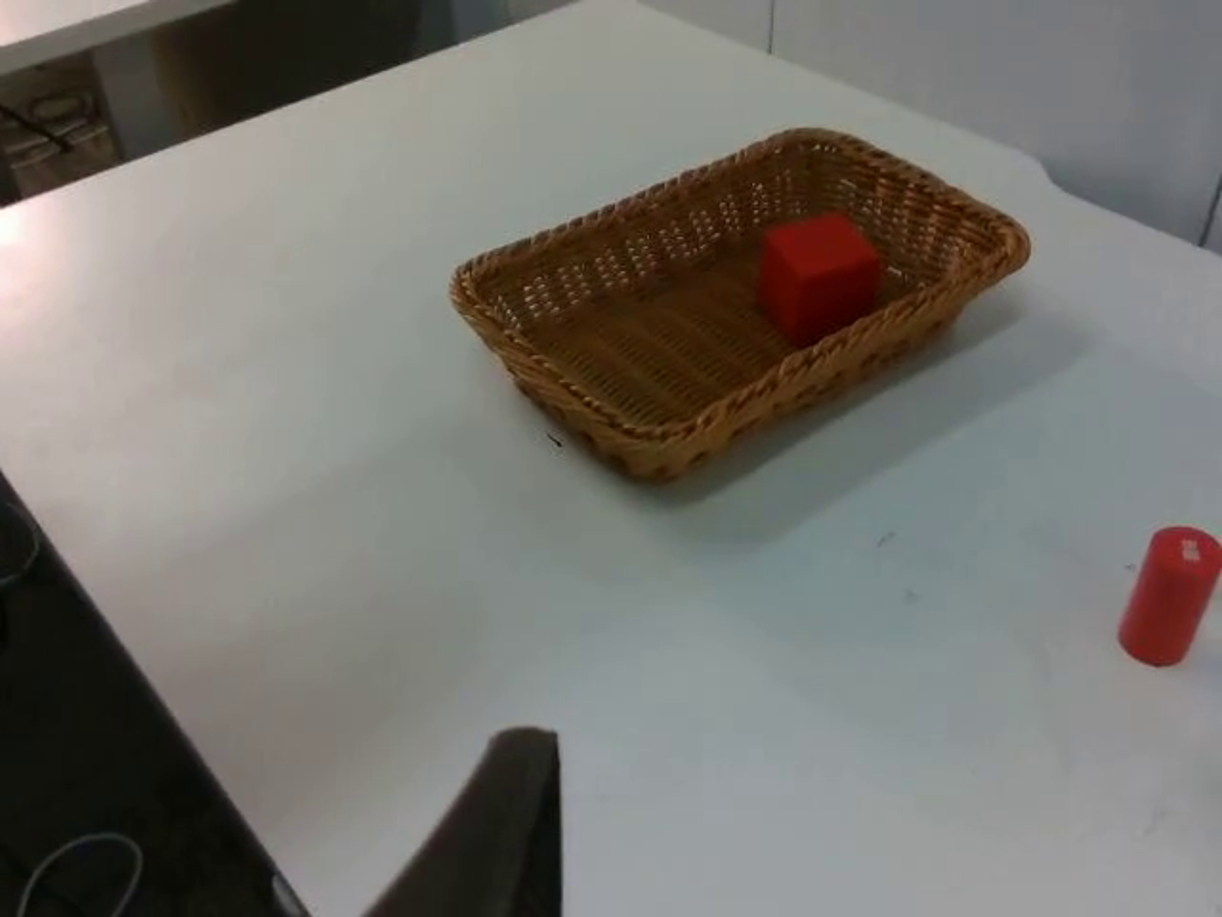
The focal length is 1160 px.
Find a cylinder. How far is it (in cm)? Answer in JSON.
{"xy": [1169, 595], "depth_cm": 48.7}
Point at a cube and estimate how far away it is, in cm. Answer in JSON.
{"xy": [818, 279], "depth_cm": 63.3}
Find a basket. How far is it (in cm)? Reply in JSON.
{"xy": [650, 453], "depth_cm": 56.0}
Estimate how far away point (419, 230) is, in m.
0.810
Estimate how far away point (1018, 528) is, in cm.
57.8
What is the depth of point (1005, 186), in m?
0.822
